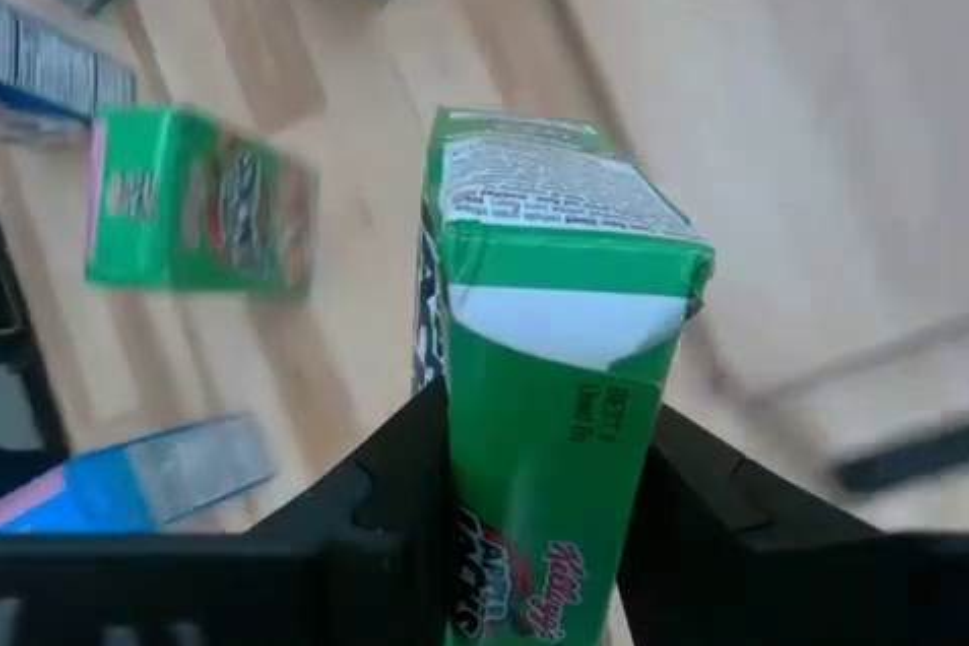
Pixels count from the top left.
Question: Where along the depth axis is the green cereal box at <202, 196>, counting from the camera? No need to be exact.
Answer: 0.27 m.

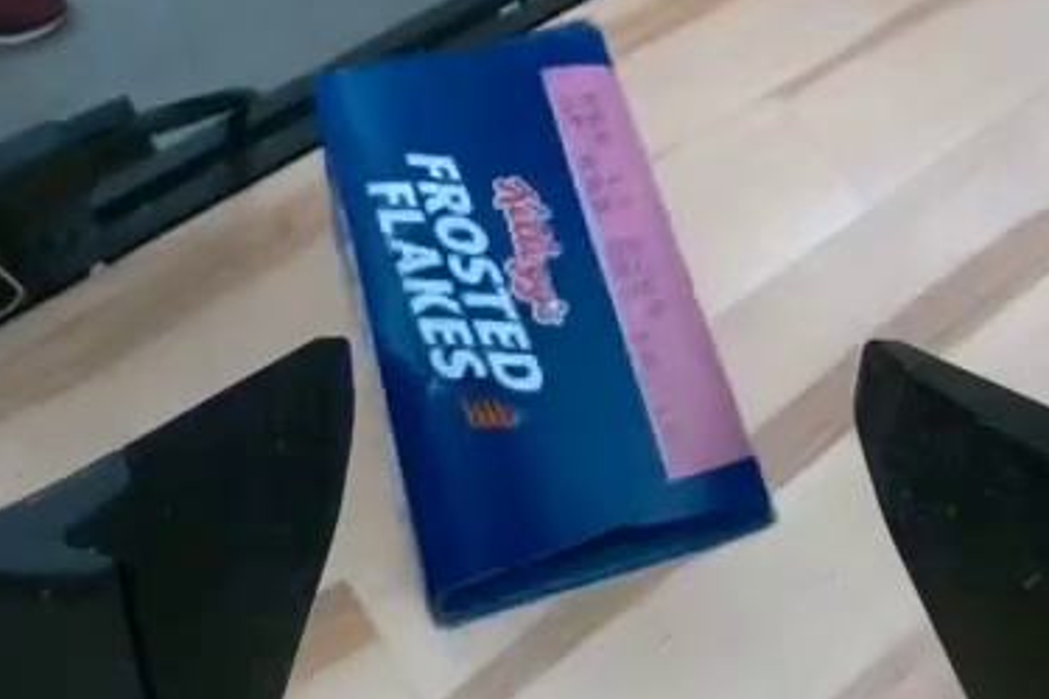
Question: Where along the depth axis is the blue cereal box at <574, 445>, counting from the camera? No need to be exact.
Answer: 0.10 m.

